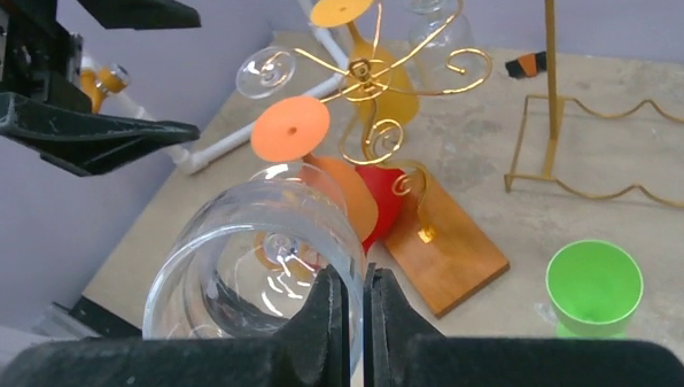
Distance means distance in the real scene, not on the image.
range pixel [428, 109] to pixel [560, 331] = 0.433 m
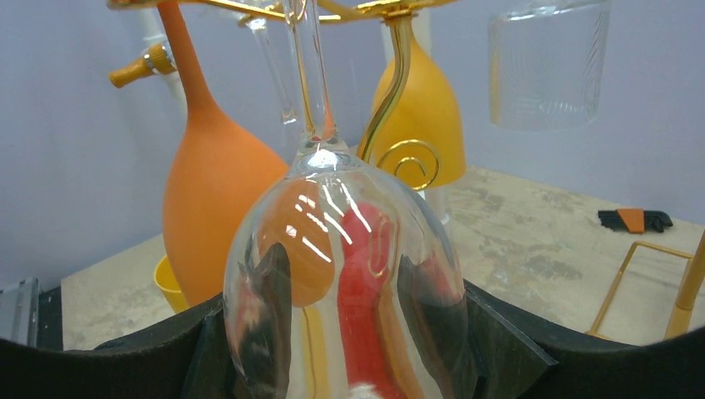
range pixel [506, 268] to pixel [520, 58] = 0.293 m
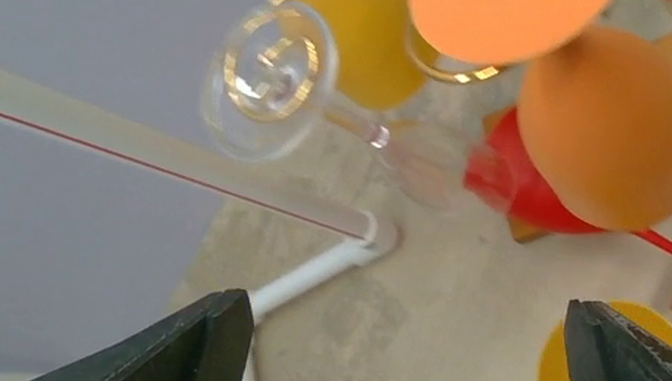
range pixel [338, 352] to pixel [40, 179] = 0.325 m
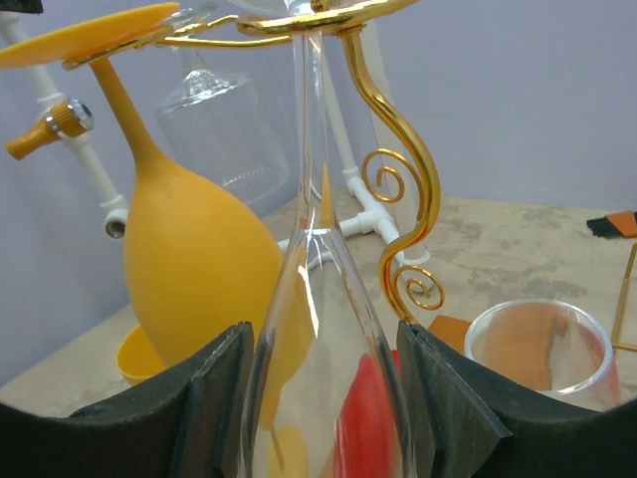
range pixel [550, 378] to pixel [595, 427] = 0.177 m
